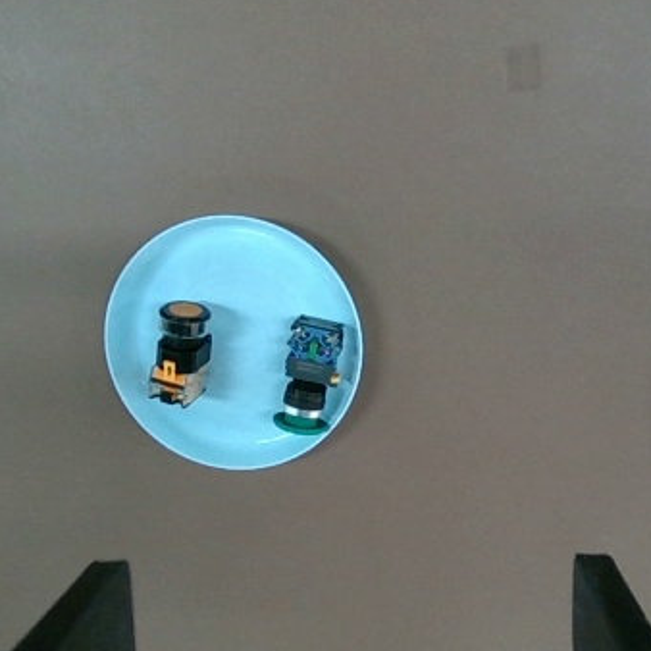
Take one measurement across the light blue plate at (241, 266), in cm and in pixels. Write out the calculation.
Physical span ≈ 18.3 cm
Edge pixels: (146, 429), (321, 255)
Apparent span = √((321 - 146)² + (429 - 255)²) = 247 px
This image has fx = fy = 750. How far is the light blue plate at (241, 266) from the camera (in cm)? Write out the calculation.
Distance from the camera = focal length × physical span / apparent span = 750 × 18.3 / 247 = 55.6 cm
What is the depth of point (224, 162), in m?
0.522
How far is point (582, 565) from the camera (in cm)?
14.2
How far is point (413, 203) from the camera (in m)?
0.518
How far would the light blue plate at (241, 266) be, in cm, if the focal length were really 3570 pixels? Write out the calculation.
Distance from the camera = focal length × physical span / apparent span = 3570 × 18.3 / 247 = 264.5 cm
